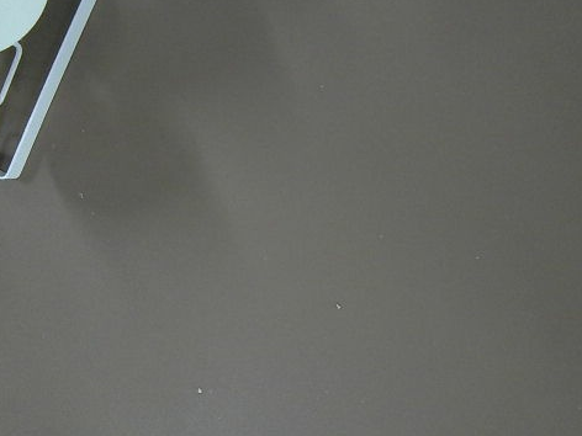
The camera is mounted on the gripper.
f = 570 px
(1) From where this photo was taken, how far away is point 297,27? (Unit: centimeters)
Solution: 35.8 cm.
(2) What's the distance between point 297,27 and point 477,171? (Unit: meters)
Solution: 0.143 m.
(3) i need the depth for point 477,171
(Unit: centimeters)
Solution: 35.2 cm.
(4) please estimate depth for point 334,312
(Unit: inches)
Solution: 14.5 in.
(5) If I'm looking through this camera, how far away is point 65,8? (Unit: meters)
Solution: 0.372 m.
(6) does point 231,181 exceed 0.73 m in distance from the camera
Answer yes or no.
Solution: No.
